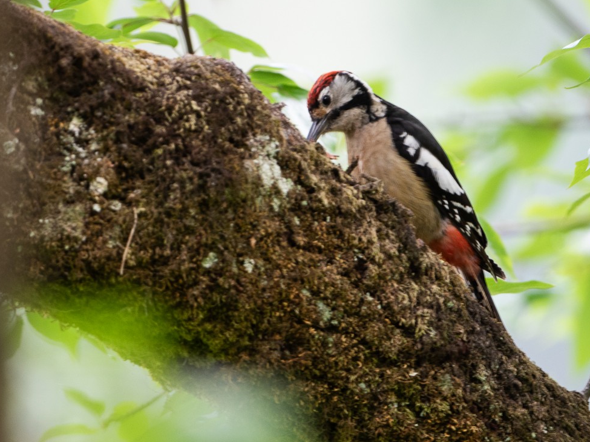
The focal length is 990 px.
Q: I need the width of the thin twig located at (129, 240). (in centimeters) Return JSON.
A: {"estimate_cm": 0.2}
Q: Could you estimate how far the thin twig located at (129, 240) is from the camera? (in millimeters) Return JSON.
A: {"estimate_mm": 501}
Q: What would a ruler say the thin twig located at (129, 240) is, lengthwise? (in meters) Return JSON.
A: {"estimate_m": 0.035}
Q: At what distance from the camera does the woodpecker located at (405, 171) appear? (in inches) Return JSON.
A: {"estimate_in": 28.6}
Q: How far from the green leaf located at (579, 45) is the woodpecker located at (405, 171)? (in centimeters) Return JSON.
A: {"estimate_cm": 21.5}
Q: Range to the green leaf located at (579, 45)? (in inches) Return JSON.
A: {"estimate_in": 20.9}
